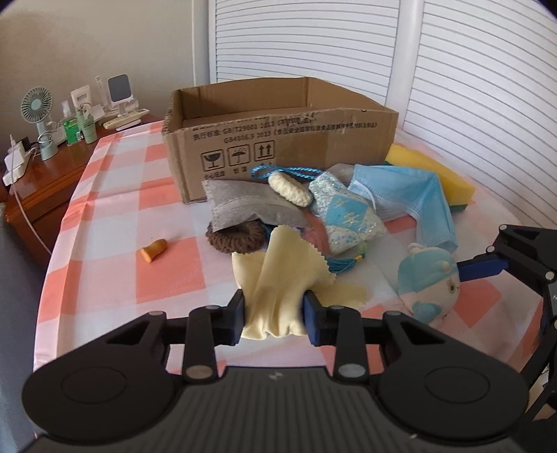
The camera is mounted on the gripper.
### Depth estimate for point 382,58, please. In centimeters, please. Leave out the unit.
44

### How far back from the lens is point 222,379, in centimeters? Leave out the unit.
5

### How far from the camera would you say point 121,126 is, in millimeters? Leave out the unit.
563

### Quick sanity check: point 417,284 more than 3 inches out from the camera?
yes

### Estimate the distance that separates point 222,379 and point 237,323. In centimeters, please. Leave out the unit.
5

